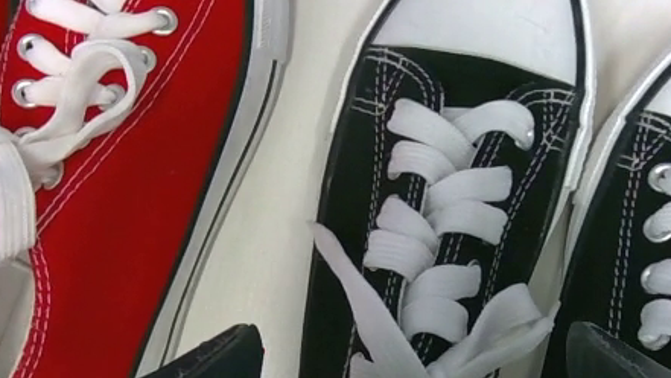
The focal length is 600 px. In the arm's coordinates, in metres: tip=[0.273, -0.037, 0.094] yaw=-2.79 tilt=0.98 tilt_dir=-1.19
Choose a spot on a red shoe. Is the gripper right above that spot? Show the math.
Red shoe: at (145, 83)
Where the gripper would land: (411, 339)
Gap right in the image ~ -0.087 m
Gap up in the image ~ 0.082 m
Image right, in the arm's axes = (cos(yaw), sin(yaw)) = (cos(-2.79), sin(-2.79)) = (-0.939, -0.344)
Image up, in the arm's axes = (-sin(yaw), cos(yaw)) = (0.344, -0.939)
Move = gap right * image right + gap up * image up = -0.087 * (-0.939, -0.344) + 0.082 * (0.344, -0.939) = (0.110, -0.047) m
New position = tip + move = (0.273, -0.037) + (0.110, -0.047) = (0.383, -0.084) m
Length of the move = sqrt(0.110**2 + (-0.047)**2) = 0.120 m
Lined up (within 0.02 m)? 0.120 >= 0.02, so no
